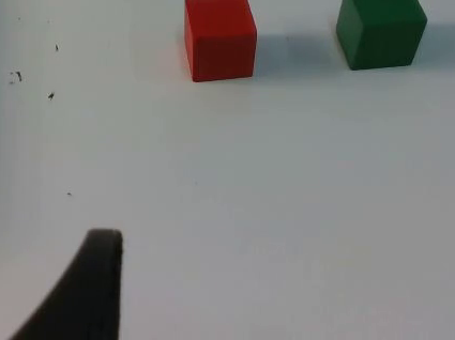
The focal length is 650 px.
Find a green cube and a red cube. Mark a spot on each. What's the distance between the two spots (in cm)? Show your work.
Green cube: pixel (381, 25), depth ≈ 47.2 cm
Red cube: pixel (220, 35), depth ≈ 47.3 cm
Difference in the image plane ≈ 11.6 cm
Depth difference = 47.3 - 47.2 = 0.1 cm
Distance = √(difference in the image plane² + depth difference²) = √(11.6² + 0.1²) = 11.6 cm
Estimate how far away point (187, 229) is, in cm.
42.6
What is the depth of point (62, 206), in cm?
44.3
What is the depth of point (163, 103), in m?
0.499
